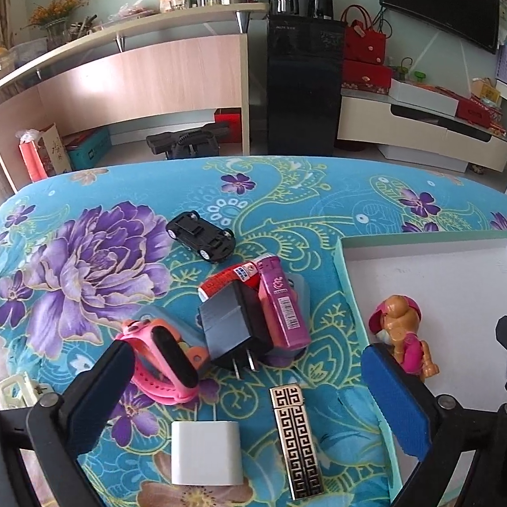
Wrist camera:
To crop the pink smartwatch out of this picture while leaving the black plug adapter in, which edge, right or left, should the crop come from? left
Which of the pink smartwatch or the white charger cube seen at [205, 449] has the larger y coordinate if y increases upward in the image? the pink smartwatch
